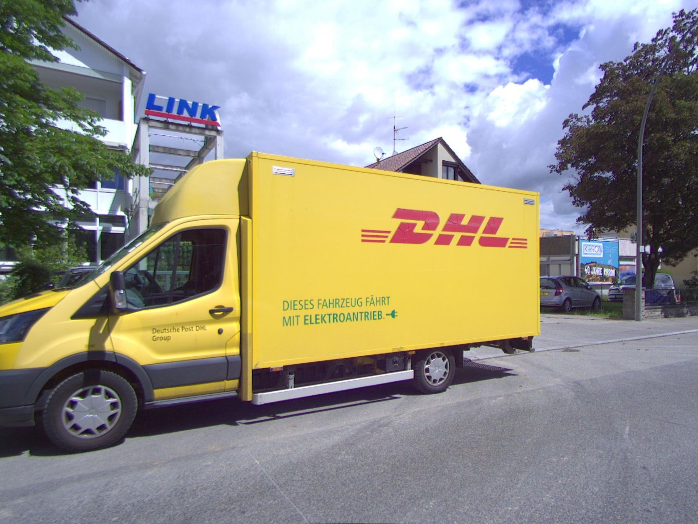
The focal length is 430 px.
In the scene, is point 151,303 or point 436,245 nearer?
point 151,303

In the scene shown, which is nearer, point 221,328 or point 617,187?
point 221,328

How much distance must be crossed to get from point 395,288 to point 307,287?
3.90ft

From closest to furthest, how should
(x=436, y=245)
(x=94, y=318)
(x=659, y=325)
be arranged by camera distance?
(x=94, y=318), (x=436, y=245), (x=659, y=325)

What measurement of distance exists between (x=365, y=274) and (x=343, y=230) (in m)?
0.58

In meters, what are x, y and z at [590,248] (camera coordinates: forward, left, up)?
(31.78, -18.09, 0.98)

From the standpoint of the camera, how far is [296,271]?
183 inches

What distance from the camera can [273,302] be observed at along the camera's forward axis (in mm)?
4518

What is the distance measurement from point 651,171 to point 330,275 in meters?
20.1

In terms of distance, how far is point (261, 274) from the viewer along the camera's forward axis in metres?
4.47

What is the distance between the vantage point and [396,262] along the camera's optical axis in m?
5.33

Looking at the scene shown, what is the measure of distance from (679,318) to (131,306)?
16.8m

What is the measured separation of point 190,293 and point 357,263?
1857 millimetres

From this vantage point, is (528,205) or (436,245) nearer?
(436,245)

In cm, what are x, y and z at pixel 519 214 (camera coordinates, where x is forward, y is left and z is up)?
(649, -259, 70)

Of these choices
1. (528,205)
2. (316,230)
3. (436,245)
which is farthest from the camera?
(528,205)

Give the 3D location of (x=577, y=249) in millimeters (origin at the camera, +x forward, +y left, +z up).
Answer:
(30952, -16629, 862)

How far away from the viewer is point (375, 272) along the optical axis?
517 cm

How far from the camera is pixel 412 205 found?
5463 millimetres

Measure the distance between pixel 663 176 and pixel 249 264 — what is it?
59.5ft

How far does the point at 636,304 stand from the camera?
1453 centimetres

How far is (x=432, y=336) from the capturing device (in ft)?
18.4

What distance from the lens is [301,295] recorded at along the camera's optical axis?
15.4 feet
